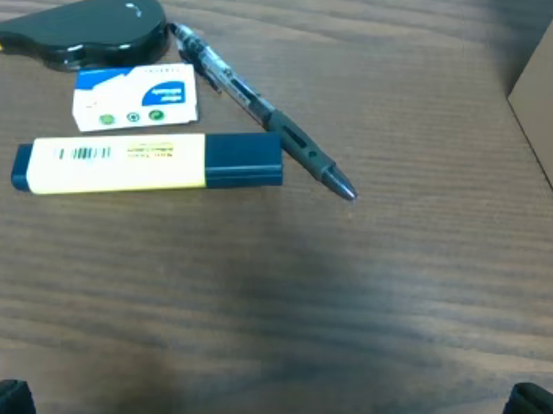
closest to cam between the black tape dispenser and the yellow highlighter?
The yellow highlighter

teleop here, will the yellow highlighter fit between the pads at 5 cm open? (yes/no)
Yes

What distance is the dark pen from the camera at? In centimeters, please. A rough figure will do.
Roughly 24 cm

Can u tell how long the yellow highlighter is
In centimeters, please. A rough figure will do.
Roughly 11 cm

